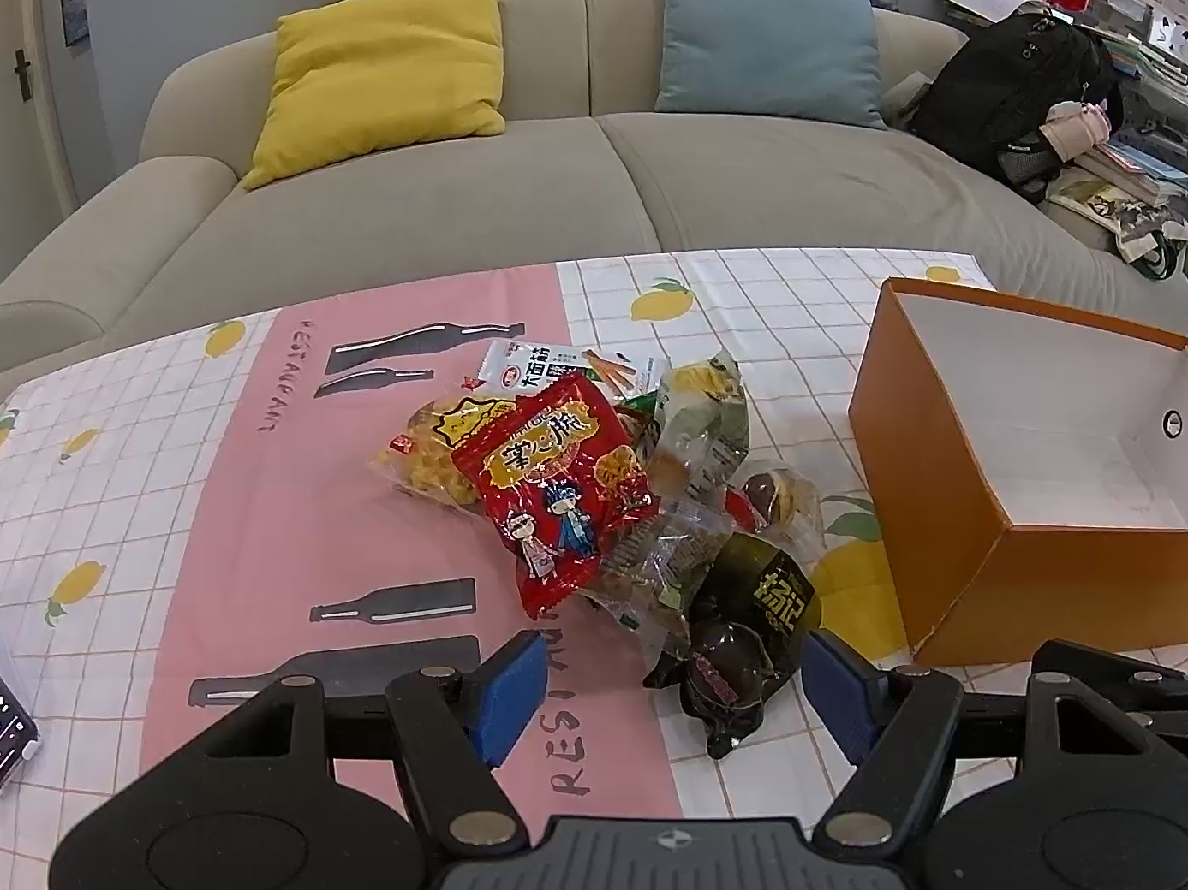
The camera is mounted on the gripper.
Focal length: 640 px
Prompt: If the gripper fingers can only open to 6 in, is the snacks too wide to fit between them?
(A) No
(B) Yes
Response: (A) No

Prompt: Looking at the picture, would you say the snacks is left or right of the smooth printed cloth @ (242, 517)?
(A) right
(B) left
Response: (A) right

